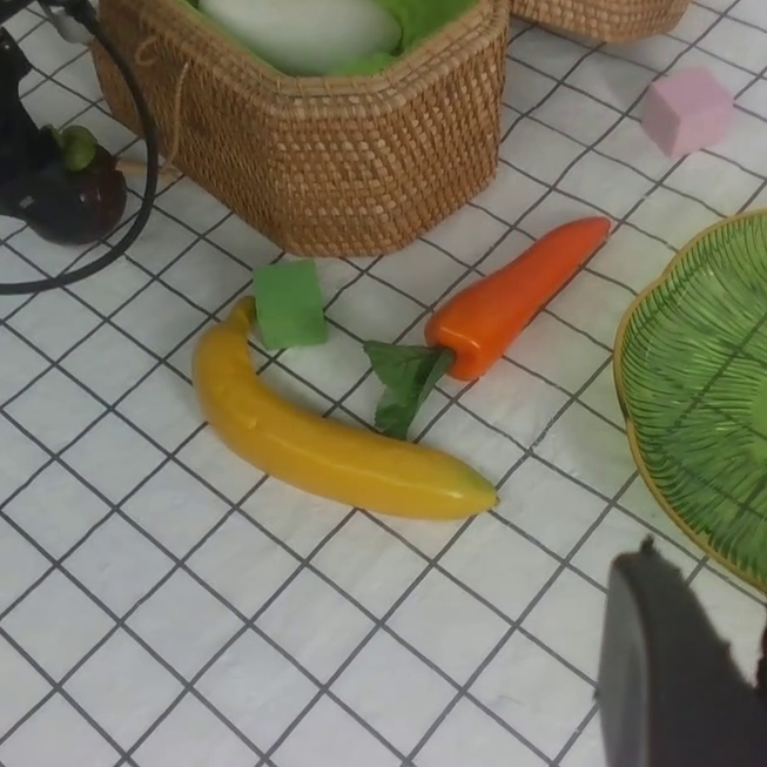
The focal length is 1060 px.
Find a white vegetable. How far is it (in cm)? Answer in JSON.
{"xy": [310, 27], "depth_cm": 62.3}
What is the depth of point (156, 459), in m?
0.560
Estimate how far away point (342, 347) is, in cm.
59.0
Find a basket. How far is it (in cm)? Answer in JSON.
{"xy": [342, 159], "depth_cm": 55.6}
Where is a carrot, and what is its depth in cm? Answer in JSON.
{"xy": [483, 317], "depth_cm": 55.1}
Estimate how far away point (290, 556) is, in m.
0.522
